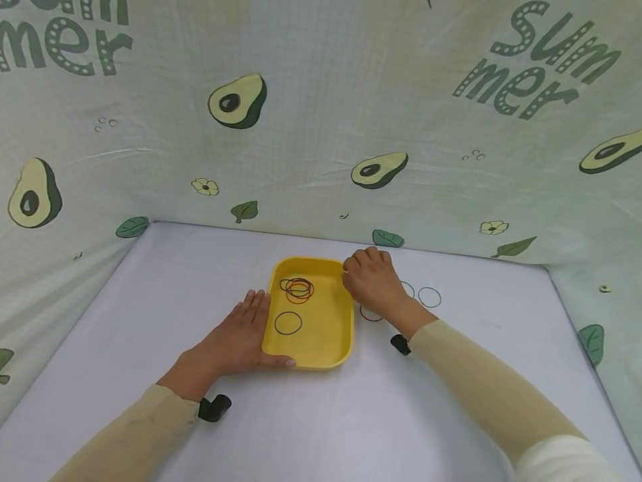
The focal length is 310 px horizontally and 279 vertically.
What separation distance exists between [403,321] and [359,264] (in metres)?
0.130

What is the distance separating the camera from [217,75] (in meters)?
0.443

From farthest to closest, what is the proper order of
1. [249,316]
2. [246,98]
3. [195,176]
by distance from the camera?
[195,176] → [249,316] → [246,98]

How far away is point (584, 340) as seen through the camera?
60.0 centimetres

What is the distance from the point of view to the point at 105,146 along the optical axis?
51.6cm

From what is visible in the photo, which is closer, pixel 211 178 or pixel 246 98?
pixel 246 98

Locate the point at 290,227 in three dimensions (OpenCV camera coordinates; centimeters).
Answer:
(-7.3, -3.5, 74.6)

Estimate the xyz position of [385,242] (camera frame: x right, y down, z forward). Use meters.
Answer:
(0.160, 0.005, 0.757)

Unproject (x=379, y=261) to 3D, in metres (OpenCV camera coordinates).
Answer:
(0.104, 0.040, 0.541)

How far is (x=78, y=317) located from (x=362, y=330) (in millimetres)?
535

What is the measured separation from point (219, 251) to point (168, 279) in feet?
0.419

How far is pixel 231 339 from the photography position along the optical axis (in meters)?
0.453

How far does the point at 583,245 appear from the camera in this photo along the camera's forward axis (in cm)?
64.6

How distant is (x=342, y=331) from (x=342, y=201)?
0.293 meters

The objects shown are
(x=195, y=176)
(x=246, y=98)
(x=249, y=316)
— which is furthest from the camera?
(x=195, y=176)

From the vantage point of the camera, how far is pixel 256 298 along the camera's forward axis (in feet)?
1.861

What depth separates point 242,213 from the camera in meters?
0.713

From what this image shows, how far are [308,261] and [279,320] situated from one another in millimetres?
153

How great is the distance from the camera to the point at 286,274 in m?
0.670

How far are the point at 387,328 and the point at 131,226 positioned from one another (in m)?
0.611

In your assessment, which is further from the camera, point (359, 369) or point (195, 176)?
point (195, 176)

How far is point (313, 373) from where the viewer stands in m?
0.534

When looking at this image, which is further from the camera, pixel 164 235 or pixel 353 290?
pixel 164 235
